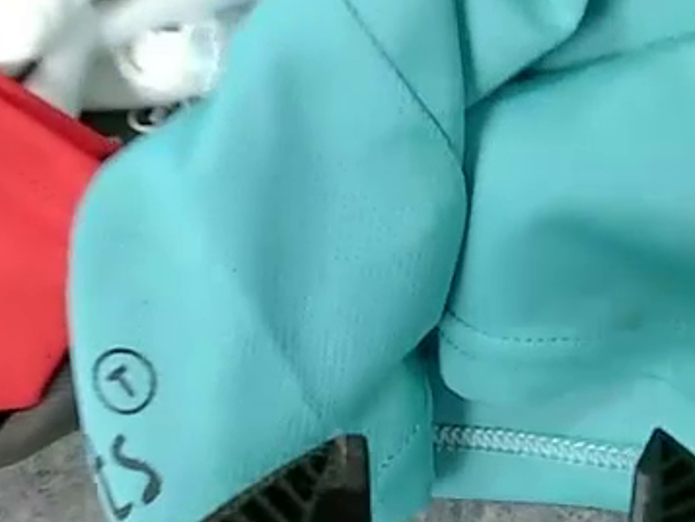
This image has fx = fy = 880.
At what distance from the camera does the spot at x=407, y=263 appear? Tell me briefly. I'd estimate 156 mm.
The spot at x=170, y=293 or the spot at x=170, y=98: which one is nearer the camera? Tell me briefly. The spot at x=170, y=293 is in front.
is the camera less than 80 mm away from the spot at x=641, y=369 no
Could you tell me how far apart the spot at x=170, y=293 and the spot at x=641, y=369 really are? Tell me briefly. I'd say 92 mm.
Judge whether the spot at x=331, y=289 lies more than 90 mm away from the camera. yes
